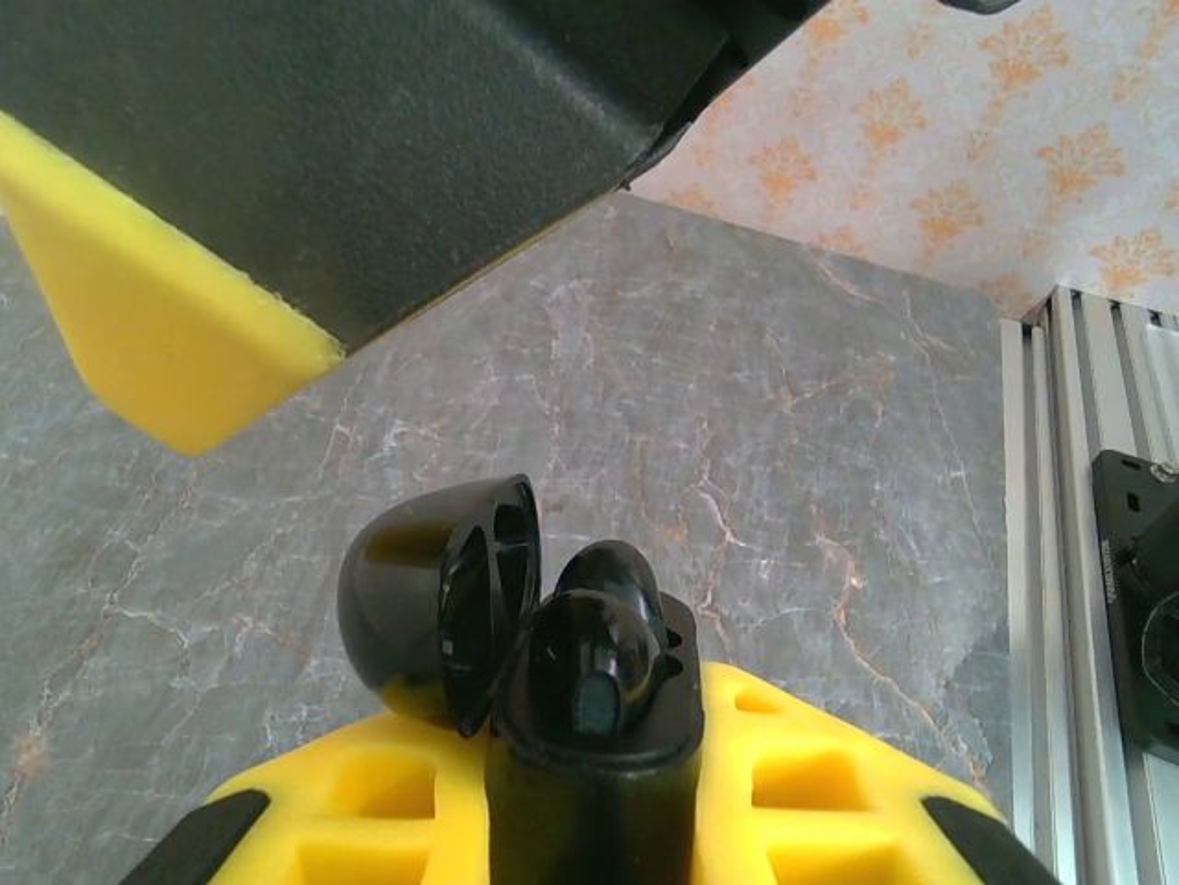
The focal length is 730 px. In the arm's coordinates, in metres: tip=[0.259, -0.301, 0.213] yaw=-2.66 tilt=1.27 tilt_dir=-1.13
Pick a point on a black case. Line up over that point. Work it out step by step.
Black case: pixel (594, 802)
Spot straight below the gripper: (589, 712)
Offset right in the image ≈ -0.002 m
Offset up in the image ≈ -0.021 m
Image right, in the arm's axes = (cos(yaw), sin(yaw)) = (cos(-2.66), sin(-2.66)) = (-0.886, -0.463)
Image up, in the arm's axes = (-sin(yaw), cos(yaw)) = (0.463, -0.886)
Move = offset right · image right + offset up · image up = -0.002 · (-0.886, -0.463) + (-0.021) · (0.463, -0.886) = (-0.008, 0.020) m
New position = tip + move = (0.259, -0.301) + (-0.008, 0.020) = (0.251, -0.281) m
Length of the move = √((-0.008)² + 0.020²) = 0.022 m
Already lined up (within 0.02 m)? 0.022 ≥ 0.02, so no
